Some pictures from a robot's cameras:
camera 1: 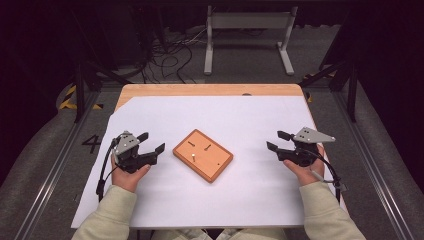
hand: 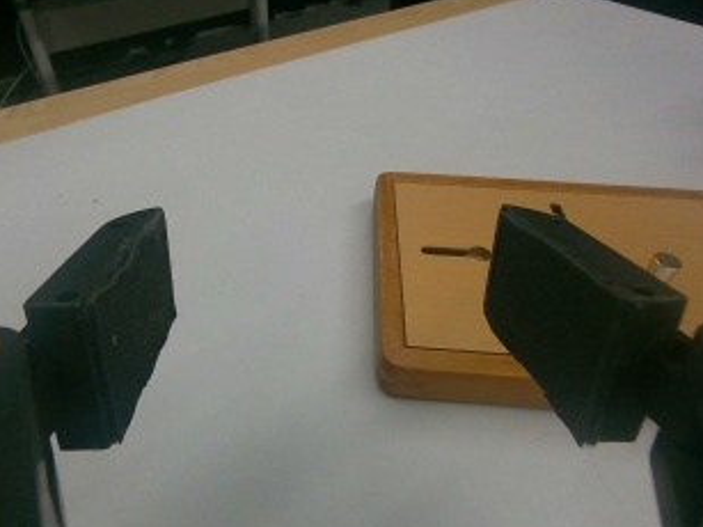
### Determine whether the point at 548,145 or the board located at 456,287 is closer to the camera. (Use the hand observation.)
board located at 456,287

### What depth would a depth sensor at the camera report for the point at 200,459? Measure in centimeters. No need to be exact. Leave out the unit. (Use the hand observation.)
16

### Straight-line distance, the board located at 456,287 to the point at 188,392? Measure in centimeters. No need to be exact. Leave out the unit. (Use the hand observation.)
11

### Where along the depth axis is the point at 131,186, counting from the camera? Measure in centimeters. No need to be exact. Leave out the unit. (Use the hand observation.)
27

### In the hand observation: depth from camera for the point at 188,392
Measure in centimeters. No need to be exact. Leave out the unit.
18

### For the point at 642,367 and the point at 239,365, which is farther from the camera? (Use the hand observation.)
point at 239,365

